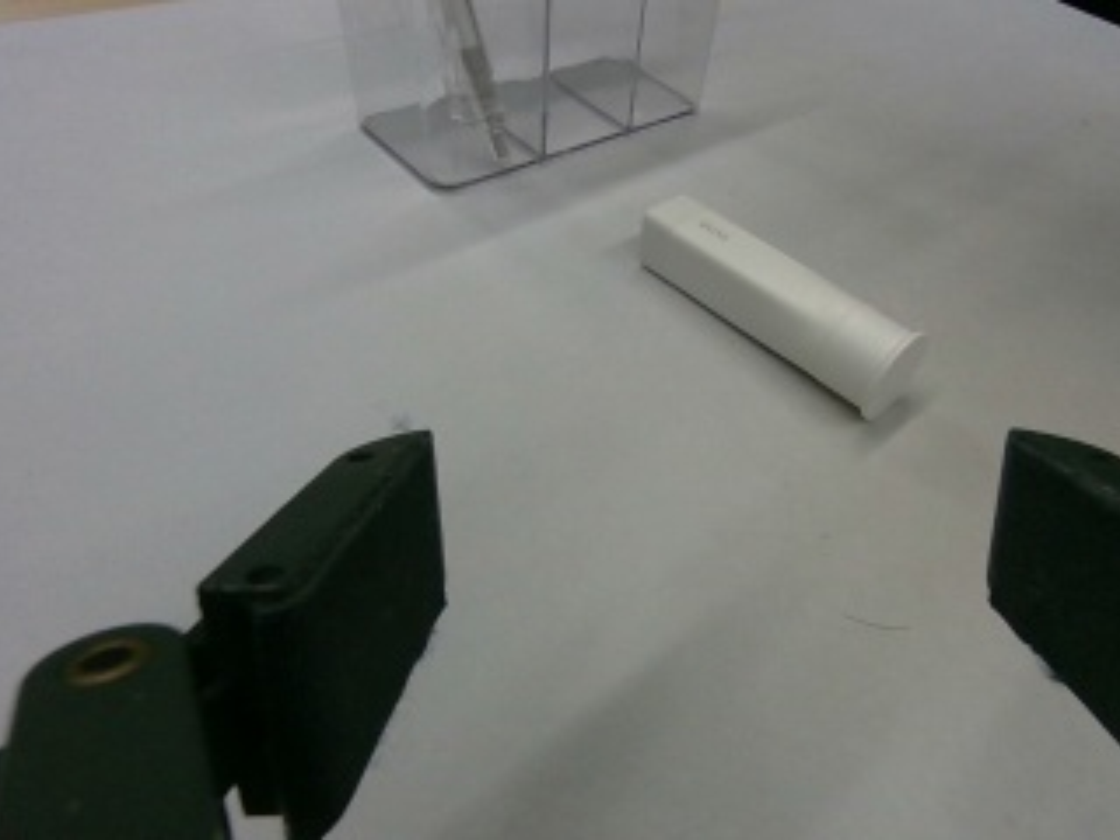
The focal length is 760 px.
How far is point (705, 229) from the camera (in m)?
0.224
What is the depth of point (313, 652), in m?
0.064
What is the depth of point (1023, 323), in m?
0.249
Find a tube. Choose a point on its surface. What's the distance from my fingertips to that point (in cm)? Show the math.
Where the fingertips would meet: at (722, 470), depth ≈ 11.4 cm
Tube: at (782, 302), depth ≈ 20.8 cm
Ahead = object depth - fingertip depth = 20.8 - 11.4 = 9.4 cm
Right of the fingertips ≈ 2.4 cm
Down from the fingertips ≈ -4.0 cm
Total distance = sqrt(ahead^2 + right^2 + down^2) = sqrt(9.4^2 + 2.4^2 + (-4.0)^2) = 10.5 cm
